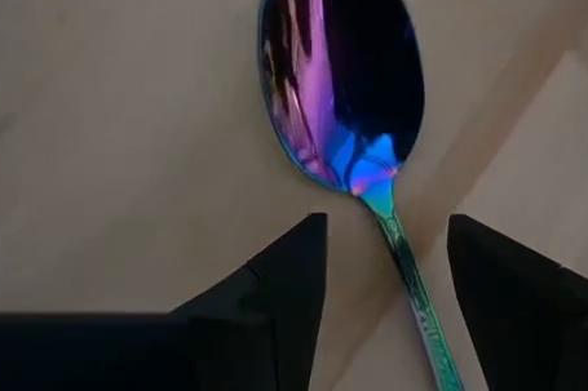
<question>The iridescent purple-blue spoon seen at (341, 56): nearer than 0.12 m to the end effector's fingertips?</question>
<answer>yes</answer>
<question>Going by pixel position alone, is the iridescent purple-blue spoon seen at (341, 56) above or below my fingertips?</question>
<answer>above</answer>
